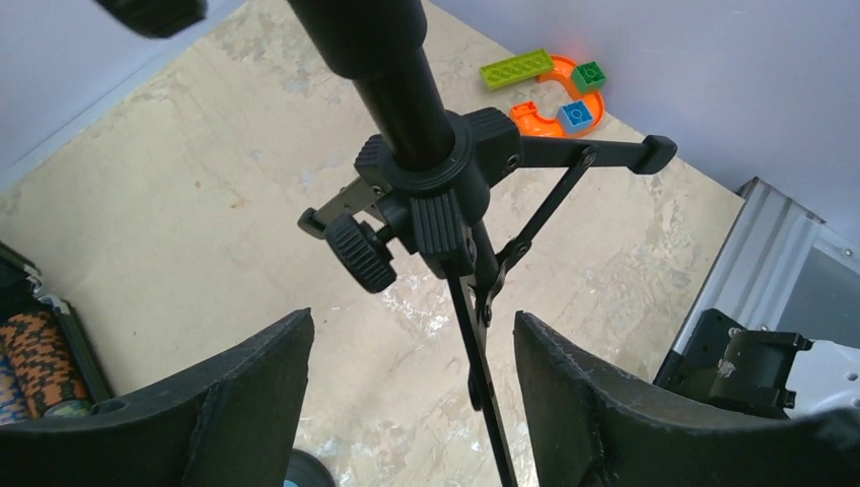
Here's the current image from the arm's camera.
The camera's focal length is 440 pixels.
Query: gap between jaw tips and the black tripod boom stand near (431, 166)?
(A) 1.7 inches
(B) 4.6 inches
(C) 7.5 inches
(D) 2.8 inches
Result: (D)
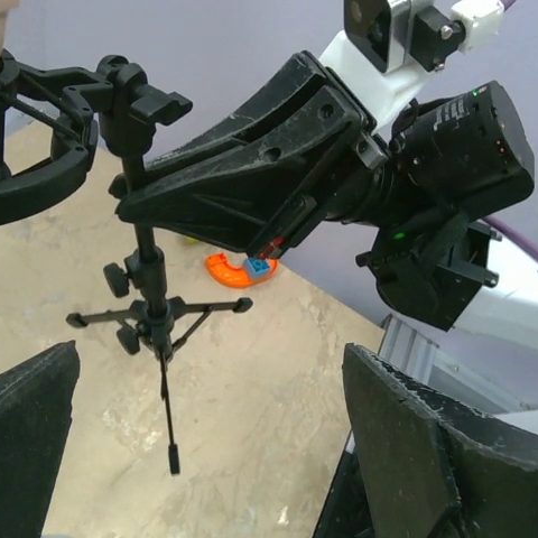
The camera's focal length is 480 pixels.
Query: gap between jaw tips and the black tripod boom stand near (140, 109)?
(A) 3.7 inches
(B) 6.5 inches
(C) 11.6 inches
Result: (A)
